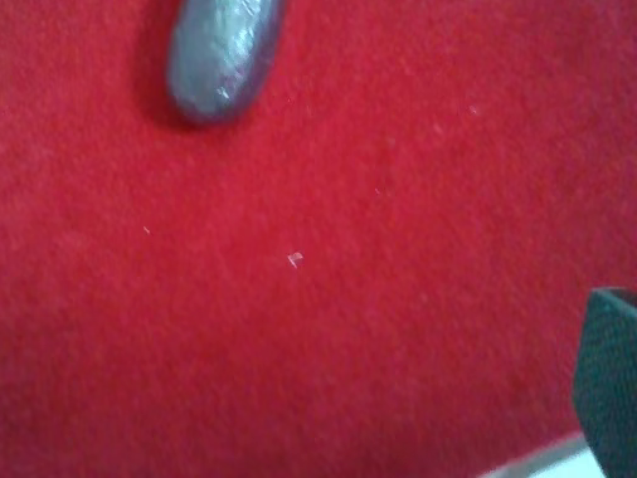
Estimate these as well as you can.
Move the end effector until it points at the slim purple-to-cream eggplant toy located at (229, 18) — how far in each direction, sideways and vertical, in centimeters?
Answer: 0.4 centimeters left, then 1.0 centimeters up
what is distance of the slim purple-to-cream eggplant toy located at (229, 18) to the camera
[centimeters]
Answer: approximately 30.3 centimeters
